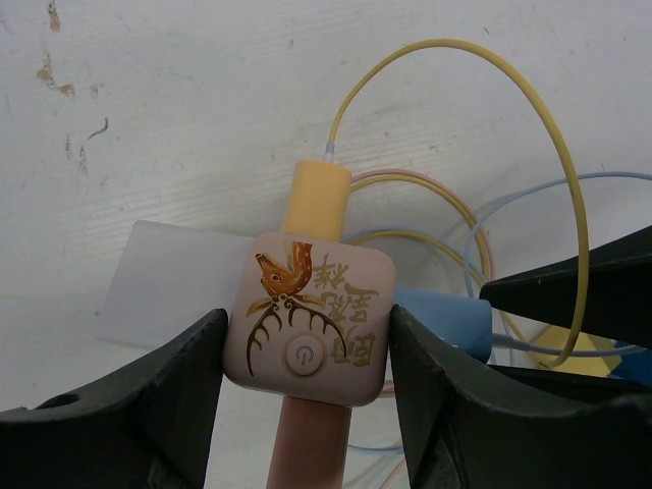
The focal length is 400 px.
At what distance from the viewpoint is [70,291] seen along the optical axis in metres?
0.235

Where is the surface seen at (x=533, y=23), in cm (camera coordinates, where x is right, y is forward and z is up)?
(13.9, 27.2, 15.5)

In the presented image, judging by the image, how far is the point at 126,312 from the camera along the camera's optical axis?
0.155 m

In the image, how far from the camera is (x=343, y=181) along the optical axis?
0.177 m

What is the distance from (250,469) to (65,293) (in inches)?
6.27

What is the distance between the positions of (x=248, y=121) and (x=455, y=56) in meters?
0.146

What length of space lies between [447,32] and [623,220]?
0.620 ft

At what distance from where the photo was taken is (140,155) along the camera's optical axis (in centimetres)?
23.7

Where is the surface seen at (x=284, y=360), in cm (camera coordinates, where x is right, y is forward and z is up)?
(-1.6, 13.1, -3.7)

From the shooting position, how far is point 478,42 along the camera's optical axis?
0.875 ft

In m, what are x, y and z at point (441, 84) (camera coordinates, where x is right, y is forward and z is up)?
(0.073, 0.264, 0.110)

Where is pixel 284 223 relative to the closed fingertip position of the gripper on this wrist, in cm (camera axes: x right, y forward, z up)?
(-1.2, 2.2, 3.5)

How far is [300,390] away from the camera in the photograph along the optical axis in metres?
0.130

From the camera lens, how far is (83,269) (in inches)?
9.27

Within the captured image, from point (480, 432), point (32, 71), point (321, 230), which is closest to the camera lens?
point (480, 432)

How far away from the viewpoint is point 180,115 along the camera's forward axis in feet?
0.786

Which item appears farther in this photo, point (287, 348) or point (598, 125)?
point (598, 125)

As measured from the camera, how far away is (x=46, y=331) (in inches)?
9.21

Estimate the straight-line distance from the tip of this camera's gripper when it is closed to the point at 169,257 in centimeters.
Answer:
6.3

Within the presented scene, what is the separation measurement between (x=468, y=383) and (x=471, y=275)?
207 mm

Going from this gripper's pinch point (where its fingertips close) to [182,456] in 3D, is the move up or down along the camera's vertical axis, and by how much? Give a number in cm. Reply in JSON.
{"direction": "down", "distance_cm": 2.7}

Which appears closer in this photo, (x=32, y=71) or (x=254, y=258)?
(x=254, y=258)

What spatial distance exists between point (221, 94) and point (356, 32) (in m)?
0.095

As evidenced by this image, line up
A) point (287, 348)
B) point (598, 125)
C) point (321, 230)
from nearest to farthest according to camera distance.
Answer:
1. point (287, 348)
2. point (321, 230)
3. point (598, 125)

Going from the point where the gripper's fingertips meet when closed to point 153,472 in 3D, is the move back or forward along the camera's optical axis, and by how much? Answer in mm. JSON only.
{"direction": "back", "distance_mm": 67}

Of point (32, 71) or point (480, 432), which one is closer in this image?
point (480, 432)

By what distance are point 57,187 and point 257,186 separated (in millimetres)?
116
